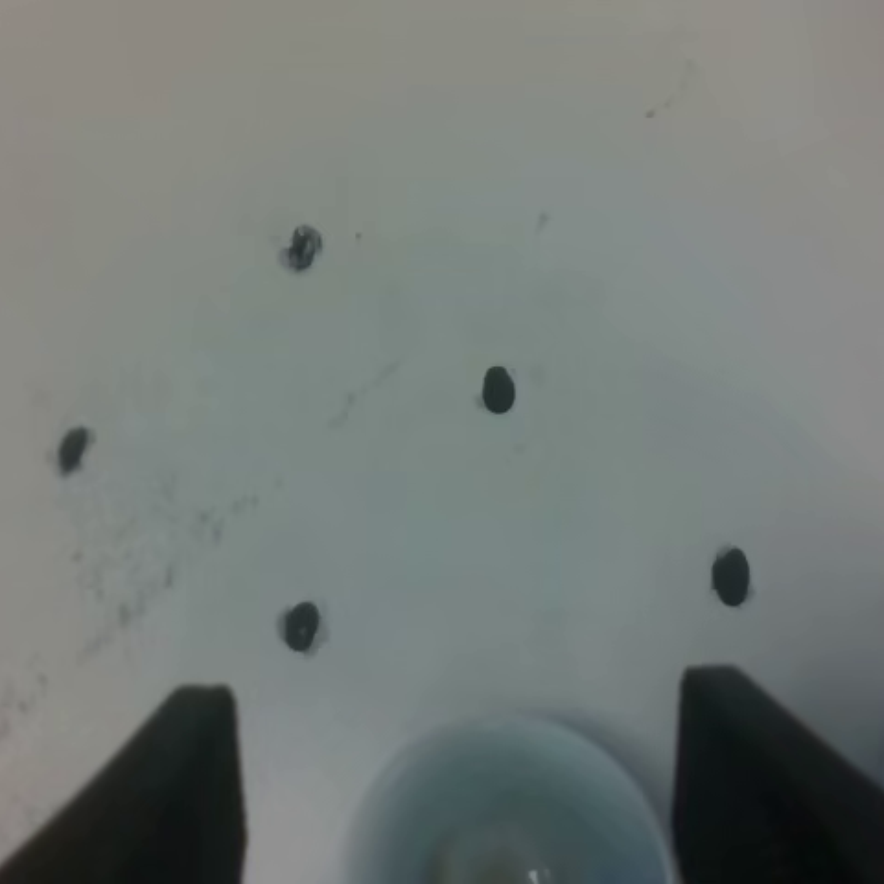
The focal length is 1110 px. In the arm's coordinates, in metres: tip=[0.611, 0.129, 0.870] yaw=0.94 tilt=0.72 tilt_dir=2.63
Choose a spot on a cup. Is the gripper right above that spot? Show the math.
Cup: pixel (509, 811)
Spot straight below the gripper: (484, 772)
Gap right in the image ≈ 0.004 m
Gap up in the image ≈ -0.007 m
Image right, in the arm's axes = (cos(yaw), sin(yaw)) = (cos(0.94), sin(0.94)) = (0.590, 0.808)
Image up, in the arm's axes = (-sin(yaw), cos(yaw)) = (-0.808, 0.590)
Move = gap right × image right + gap up × image up = 0.004 × (0.590, 0.808) + (-0.007) × (-0.808, 0.590) = (0.008, -0.001) m
Goal = tip + move = (0.611, 0.129) + (0.008, -0.001) = (0.619, 0.128) m
Length of the move = √(0.008² + (-0.001)²) = 0.008 m
Lined up (within 0.02 m)? 0.008 < 0.02, so yes
